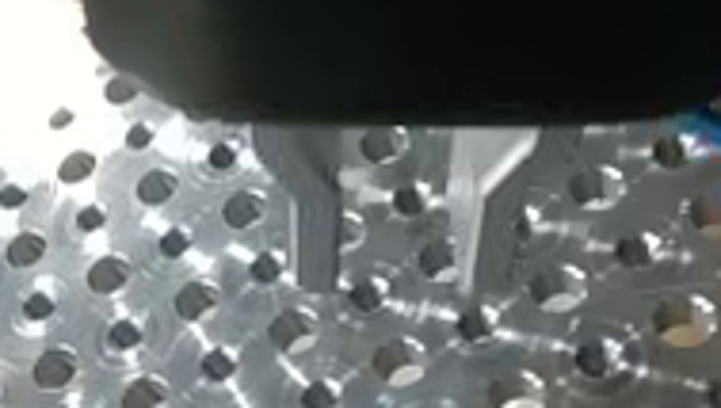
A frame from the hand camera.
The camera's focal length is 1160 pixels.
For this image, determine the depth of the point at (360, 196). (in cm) Its depth is about 21.0 cm.
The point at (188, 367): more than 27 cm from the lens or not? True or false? false
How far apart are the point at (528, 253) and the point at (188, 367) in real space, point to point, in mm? About 61 mm.
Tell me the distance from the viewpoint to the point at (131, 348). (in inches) About 8.1 in.
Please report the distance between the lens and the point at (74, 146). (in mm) The depth is 233 mm.
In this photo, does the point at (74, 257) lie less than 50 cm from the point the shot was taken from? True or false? true
